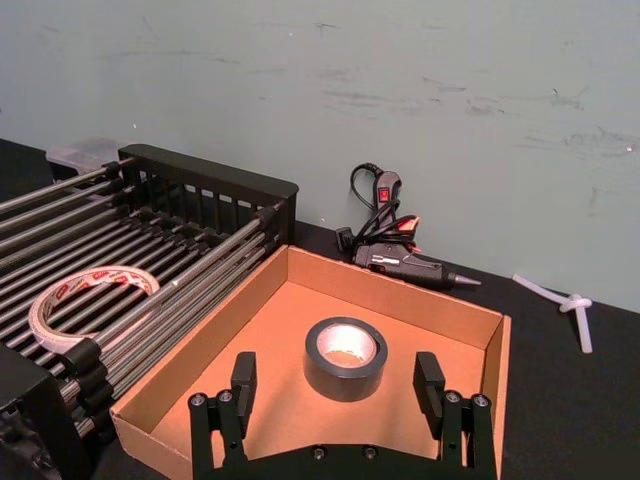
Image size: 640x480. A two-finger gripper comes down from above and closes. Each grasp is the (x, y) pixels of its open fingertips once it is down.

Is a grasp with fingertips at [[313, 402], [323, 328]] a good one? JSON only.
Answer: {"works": true}

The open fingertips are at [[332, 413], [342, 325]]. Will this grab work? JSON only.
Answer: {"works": true}

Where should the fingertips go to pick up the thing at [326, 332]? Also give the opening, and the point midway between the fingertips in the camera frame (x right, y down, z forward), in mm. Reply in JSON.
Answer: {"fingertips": [[290, 356], [398, 373]], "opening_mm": 81, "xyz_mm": [16, 89, 293]}

